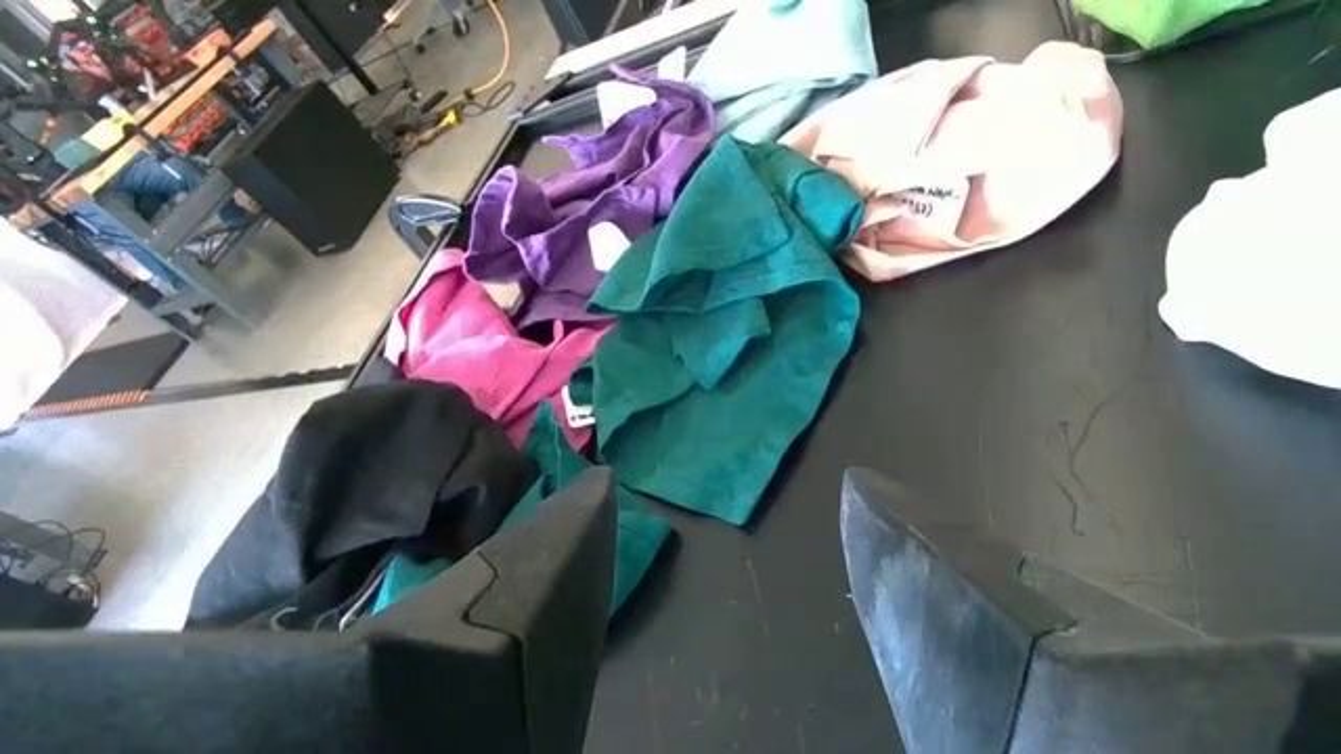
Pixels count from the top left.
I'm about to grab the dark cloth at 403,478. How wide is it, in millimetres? 76 mm.
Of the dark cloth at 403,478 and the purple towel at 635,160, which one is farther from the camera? The purple towel.
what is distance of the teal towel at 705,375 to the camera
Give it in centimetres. 35.0 cm.
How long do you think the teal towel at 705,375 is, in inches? 7.9 in.
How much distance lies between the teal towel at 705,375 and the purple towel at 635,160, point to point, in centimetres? 18.5 cm.
